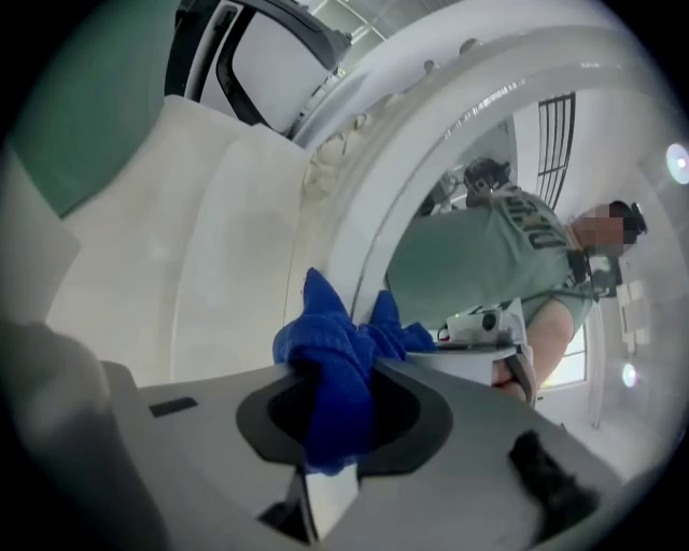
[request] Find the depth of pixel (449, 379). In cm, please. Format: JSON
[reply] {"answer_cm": 6.4}
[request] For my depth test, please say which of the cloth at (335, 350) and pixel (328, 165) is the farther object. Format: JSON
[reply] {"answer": "pixel (328, 165)"}
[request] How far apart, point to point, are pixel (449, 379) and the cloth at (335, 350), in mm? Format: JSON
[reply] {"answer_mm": 61}
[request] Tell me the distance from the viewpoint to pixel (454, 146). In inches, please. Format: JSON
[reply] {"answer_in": 4.0}
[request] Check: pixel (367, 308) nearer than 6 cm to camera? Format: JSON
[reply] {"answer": false}
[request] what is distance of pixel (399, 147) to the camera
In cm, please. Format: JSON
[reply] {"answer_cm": 10.0}
